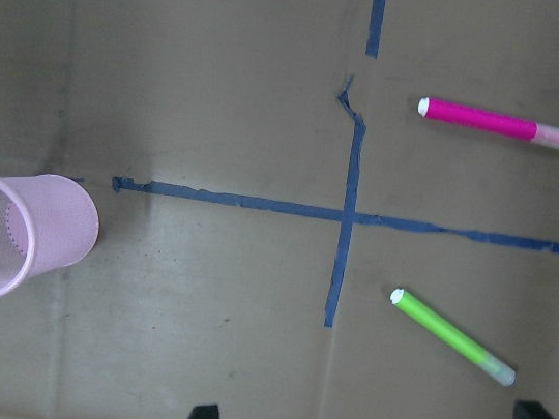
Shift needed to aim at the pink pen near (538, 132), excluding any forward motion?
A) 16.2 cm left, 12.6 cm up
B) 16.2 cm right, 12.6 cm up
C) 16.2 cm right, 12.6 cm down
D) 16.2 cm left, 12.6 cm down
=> B)
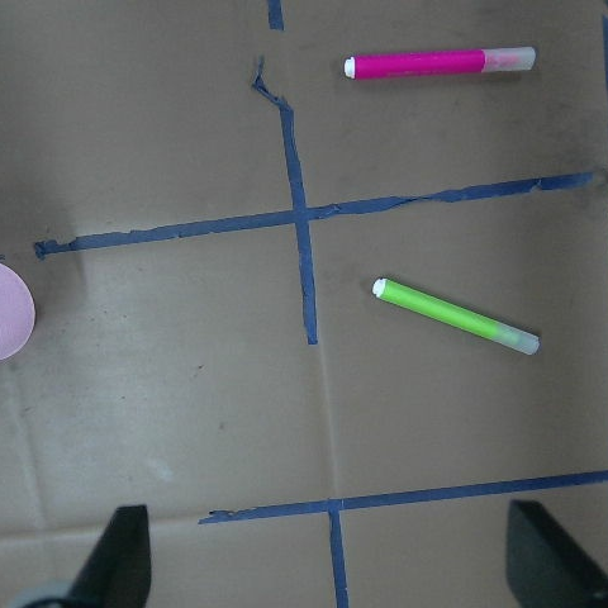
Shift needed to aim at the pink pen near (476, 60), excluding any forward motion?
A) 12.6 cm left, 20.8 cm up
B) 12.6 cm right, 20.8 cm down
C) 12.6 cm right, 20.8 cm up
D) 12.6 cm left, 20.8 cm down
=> C)
